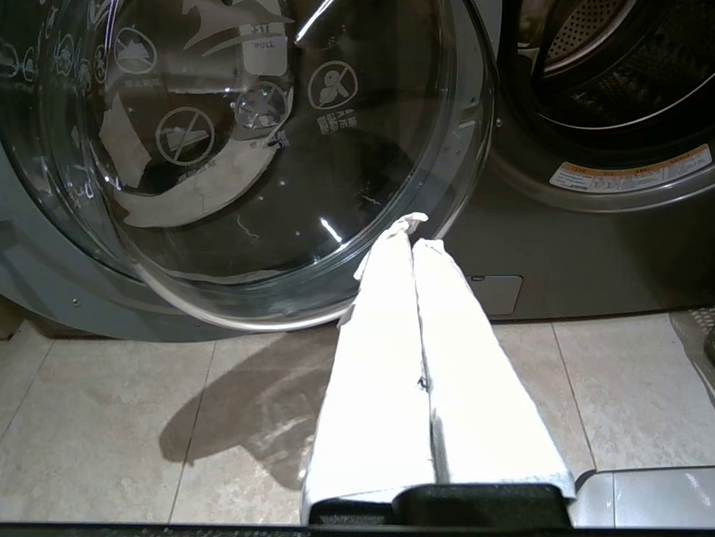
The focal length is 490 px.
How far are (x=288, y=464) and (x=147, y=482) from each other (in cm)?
23.7

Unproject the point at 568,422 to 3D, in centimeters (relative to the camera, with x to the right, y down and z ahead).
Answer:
(37.2, 27.1, 84.4)

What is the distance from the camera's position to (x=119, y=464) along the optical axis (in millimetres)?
840

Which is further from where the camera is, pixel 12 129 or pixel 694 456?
pixel 694 456

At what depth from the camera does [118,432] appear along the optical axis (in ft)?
2.888

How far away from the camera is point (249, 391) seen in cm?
92.5

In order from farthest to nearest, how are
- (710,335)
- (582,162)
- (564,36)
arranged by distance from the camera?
(564,36)
(710,335)
(582,162)

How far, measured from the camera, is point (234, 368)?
962 millimetres

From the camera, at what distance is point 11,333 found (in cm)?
102.8

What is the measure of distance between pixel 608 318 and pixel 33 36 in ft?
3.357

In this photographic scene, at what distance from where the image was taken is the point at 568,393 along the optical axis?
882 millimetres

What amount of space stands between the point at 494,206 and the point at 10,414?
96.3cm

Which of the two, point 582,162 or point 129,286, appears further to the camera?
point 582,162

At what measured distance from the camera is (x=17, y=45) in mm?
320

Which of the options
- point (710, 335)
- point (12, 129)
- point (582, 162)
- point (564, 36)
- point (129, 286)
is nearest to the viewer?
point (12, 129)

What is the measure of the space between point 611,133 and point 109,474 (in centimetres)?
101.3

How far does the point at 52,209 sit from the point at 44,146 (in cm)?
5.0

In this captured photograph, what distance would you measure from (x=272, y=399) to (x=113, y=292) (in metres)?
0.502

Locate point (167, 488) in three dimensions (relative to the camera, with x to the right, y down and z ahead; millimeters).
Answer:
(-317, 366, 808)

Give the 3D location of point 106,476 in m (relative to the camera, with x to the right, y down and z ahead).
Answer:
(-0.429, 0.355, 0.827)

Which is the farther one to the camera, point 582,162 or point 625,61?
point 625,61

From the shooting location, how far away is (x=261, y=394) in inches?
36.17

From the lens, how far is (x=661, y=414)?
2.772ft
